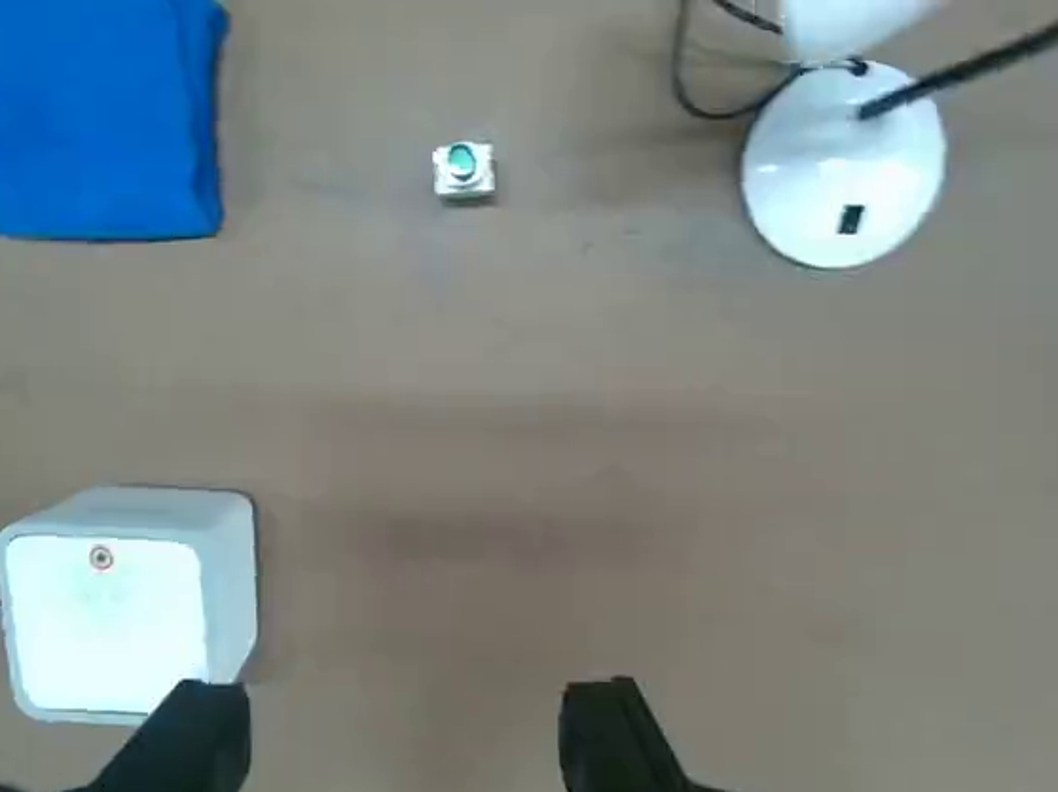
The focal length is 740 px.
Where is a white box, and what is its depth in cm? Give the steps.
Pixel: (129, 582)
Edge pixels: (2, 605), (256, 605)
Span in pixels = 256 - 2 = 254 px
Real span ≈ 17.8 cm
Distance from the camera = focal length * real span / span in pixels = 740 * 17.8 / 254 = 51.9 cm
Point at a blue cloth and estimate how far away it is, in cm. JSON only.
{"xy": [65, 112], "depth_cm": 50.4}
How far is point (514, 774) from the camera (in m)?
0.660
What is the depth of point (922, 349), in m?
0.558
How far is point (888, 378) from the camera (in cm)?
56.4
